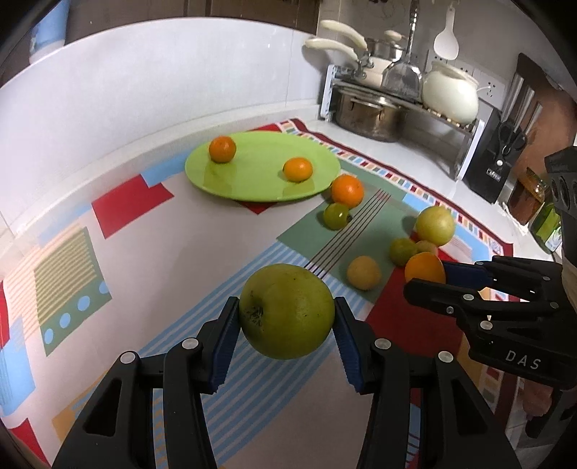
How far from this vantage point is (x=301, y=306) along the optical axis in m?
0.091

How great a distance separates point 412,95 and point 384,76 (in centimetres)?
8.0

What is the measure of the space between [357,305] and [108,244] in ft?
0.866

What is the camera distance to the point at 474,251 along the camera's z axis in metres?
0.233

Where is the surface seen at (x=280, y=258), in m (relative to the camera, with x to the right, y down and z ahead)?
(-0.005, 0.012, 0.200)

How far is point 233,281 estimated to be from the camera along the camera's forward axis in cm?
17.9

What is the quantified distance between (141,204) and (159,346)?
0.611 ft

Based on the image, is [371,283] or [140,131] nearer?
[371,283]

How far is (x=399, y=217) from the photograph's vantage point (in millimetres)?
263

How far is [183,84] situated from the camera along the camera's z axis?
0.815 feet

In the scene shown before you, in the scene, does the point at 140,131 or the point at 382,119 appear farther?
the point at 382,119

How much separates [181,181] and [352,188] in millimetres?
224

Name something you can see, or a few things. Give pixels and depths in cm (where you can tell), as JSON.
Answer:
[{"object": "patterned cloth", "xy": [144, 274], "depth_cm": 17.2}, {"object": "black knife block", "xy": [491, 161]}, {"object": "big green apple", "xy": [289, 324], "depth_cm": 8.8}, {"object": "white tiled wall", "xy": [162, 90], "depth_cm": 22.9}, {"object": "dish rack", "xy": [464, 144]}, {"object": "white jar", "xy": [450, 92]}]

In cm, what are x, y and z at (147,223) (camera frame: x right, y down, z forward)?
(-15.7, -2.4, 21.5)

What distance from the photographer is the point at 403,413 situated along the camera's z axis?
42 millimetres

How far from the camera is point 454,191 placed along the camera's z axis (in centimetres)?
35.9

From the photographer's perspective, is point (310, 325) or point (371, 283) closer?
point (310, 325)

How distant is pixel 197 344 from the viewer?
0.073 meters
